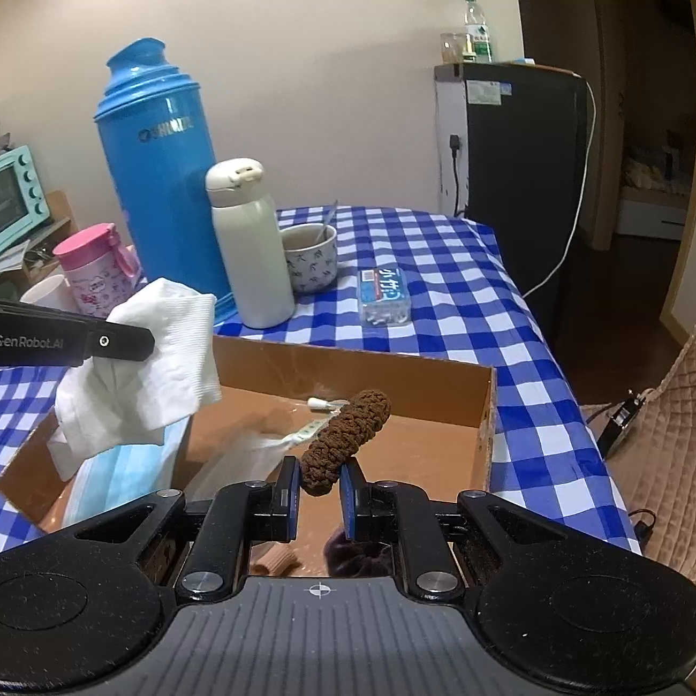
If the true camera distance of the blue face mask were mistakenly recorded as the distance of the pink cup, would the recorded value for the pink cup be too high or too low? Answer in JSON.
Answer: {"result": "too low"}
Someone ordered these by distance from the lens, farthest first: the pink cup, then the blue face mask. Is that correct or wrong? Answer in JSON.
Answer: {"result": "correct"}
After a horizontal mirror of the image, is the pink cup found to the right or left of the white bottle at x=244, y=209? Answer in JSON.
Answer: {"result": "right"}
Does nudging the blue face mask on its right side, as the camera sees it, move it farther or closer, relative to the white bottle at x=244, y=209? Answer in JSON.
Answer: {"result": "farther"}
